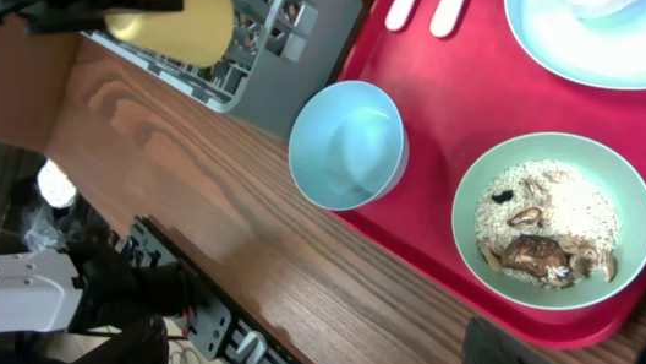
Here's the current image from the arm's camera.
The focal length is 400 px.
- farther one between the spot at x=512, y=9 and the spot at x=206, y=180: The spot at x=206, y=180.
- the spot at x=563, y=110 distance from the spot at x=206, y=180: 40.6 centimeters.
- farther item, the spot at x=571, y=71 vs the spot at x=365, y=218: The spot at x=365, y=218.
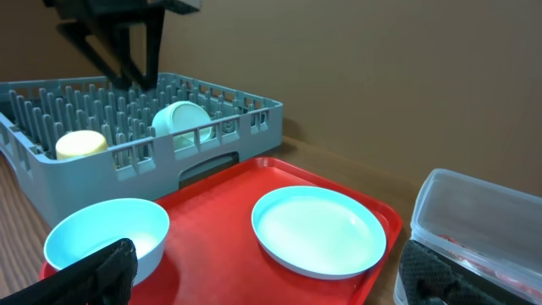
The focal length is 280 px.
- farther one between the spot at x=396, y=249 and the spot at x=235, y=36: The spot at x=235, y=36.
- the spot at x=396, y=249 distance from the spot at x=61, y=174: 43.6 centimeters.
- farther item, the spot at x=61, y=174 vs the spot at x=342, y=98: The spot at x=342, y=98.
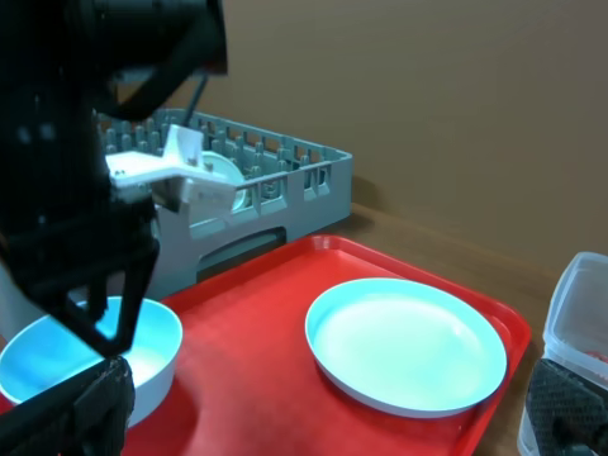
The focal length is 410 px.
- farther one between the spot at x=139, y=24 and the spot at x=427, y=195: The spot at x=427, y=195.
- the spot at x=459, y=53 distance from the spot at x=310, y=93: 27.6 centimeters.
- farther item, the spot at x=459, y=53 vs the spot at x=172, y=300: The spot at x=459, y=53.
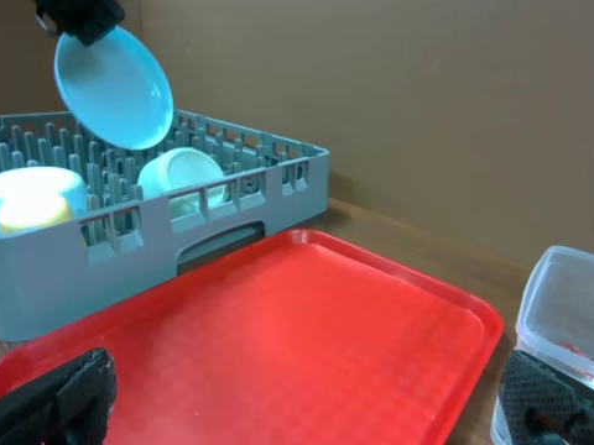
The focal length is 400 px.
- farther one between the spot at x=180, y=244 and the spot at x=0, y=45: The spot at x=0, y=45.
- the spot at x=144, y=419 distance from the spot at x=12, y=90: 82.6 centimeters.
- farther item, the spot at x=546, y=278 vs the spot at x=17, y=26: The spot at x=17, y=26.
